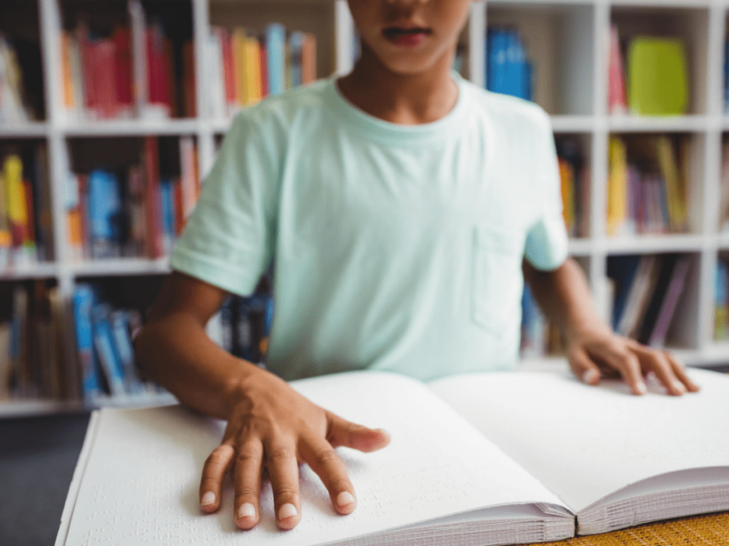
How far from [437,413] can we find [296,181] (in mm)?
382

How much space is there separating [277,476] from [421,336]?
16.7 inches

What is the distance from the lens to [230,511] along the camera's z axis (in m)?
0.44

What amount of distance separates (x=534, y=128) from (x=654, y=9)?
181 centimetres

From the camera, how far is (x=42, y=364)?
213 centimetres

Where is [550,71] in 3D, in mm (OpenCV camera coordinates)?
(737, -797, 2505)

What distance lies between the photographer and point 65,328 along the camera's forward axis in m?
2.10

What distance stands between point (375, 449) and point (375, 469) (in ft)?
0.05

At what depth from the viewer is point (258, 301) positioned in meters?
2.17

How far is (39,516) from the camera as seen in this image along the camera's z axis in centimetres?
144

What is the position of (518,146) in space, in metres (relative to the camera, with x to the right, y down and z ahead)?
(0.23, -0.19, 0.95)

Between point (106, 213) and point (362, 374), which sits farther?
point (106, 213)

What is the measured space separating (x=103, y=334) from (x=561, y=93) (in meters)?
1.86

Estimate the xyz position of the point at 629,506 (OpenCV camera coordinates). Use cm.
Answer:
(19, 17, 46)

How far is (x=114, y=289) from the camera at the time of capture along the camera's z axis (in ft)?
7.95

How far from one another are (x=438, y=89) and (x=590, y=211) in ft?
4.95

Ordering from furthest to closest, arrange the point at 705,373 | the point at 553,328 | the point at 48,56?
1. the point at 553,328
2. the point at 48,56
3. the point at 705,373

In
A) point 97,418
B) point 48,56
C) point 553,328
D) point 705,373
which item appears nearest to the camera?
point 97,418

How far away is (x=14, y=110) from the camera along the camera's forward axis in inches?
80.0

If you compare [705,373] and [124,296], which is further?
[124,296]

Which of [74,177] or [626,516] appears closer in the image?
[626,516]

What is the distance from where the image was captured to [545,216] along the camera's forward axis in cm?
96

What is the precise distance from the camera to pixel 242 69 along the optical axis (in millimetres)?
2081
